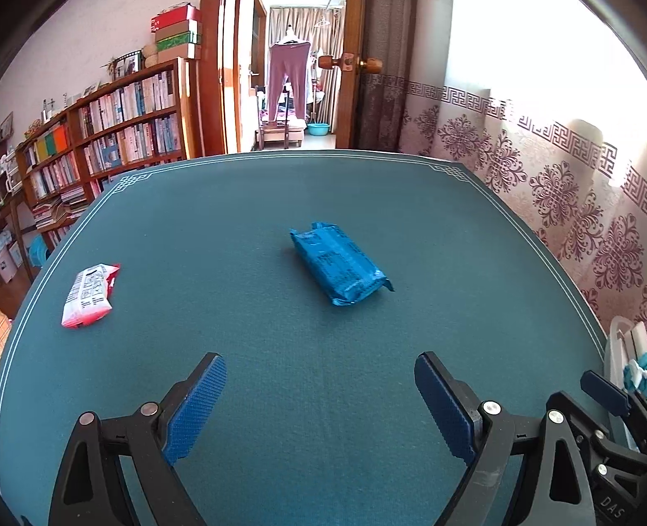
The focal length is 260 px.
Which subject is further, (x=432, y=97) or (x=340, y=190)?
(x=432, y=97)

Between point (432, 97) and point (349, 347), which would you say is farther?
point (432, 97)

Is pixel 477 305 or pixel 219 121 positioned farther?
pixel 219 121

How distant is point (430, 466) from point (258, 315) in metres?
0.16

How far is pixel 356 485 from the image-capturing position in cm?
10.0

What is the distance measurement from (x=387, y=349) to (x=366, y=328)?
0.02 meters

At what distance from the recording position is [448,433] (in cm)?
6.8

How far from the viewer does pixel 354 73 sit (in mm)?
545

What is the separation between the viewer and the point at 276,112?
2.27 meters

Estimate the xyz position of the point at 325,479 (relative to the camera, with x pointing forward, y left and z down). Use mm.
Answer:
(102, -1, 118)

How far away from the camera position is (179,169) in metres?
0.40

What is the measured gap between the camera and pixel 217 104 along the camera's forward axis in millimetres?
1111

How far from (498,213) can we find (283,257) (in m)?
0.36

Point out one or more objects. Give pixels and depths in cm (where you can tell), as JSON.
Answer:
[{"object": "desk", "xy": [246, 199], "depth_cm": 30.8}, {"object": "red-and-white packet", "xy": [90, 293]}, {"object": "blue packet", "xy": [341, 264], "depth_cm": 19.8}]

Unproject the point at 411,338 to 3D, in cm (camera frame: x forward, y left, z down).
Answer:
(17.6, -6.6, 5.5)

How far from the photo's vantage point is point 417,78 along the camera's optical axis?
64.9 cm

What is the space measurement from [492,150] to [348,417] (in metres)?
0.60

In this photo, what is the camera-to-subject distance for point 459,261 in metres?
0.25
